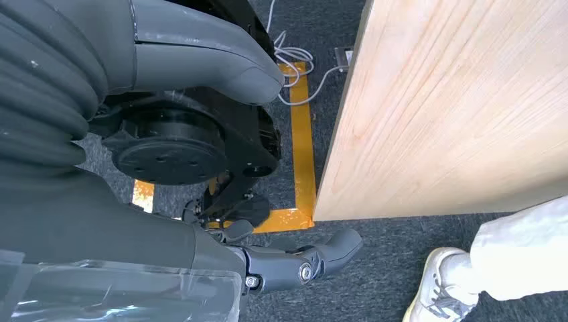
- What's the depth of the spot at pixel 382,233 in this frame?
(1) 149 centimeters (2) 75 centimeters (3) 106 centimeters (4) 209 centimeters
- 2
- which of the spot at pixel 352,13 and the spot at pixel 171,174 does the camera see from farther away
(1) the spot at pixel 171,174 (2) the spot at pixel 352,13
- 2
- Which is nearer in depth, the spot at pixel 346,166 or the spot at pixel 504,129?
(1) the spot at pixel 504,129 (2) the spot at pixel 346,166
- 1
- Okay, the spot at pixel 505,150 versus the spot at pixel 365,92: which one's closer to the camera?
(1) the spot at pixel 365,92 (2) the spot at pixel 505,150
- 1
